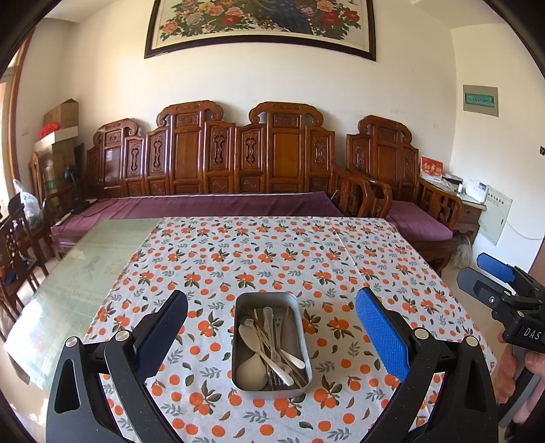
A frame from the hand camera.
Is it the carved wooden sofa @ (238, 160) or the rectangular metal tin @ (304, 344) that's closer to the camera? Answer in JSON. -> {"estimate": "rectangular metal tin"}
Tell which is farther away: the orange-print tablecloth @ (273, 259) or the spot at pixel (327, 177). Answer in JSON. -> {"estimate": "spot at pixel (327, 177)"}
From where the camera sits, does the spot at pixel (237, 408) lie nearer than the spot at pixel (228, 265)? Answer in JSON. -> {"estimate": true}
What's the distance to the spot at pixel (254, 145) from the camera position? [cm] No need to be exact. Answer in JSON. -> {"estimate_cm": 135}
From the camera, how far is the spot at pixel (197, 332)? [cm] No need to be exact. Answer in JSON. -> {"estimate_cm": 37}
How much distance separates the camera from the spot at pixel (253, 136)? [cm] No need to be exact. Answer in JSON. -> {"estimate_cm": 133}
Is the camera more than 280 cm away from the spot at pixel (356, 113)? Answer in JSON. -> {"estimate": false}
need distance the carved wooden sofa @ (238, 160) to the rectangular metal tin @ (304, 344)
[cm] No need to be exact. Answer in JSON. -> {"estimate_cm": 128}
